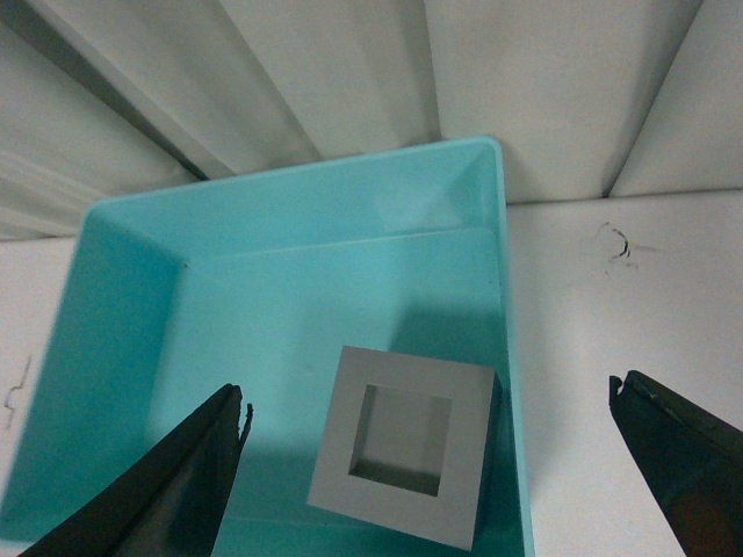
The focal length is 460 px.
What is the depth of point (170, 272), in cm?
43.6
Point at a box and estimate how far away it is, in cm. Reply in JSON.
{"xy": [240, 281], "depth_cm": 42.0}
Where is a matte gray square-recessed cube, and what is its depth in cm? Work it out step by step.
Position in the image: (401, 457)
Opposite edges: (389, 527), (425, 359)
Apparent size = sqrt((425 - 389)^2 + (527 - 359)^2) = 172 px
Physical size ≈ 8.9 cm
Distance from the camera = focal length * physical size / apparent size = 460 * 8.9 / 172 = 23.8 cm
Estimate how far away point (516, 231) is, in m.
0.36
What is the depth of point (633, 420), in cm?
9.4
